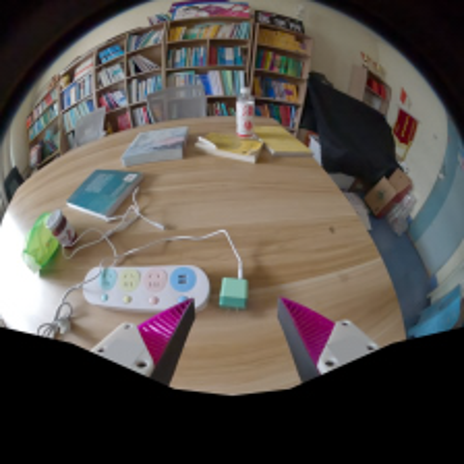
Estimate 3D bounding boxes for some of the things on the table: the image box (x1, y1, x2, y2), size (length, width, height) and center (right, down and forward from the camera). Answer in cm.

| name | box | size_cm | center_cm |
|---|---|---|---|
| green charger | [220, 278, 249, 309] | [4.2, 3.9, 2.9] | [0.2, 9.4, 26.7] |

